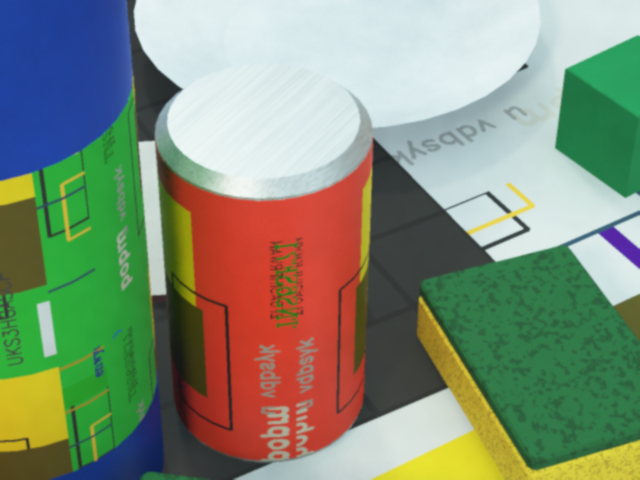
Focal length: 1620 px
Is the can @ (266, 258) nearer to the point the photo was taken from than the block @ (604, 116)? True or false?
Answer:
True
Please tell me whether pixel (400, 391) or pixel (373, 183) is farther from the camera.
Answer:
Pixel (373, 183)
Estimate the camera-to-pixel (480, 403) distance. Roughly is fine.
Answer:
21 inches
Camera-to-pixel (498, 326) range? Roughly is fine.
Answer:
22 inches
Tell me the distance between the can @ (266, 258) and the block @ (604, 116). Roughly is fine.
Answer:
8 inches
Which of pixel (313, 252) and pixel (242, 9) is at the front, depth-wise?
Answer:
Pixel (313, 252)
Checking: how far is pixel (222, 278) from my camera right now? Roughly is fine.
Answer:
19 inches
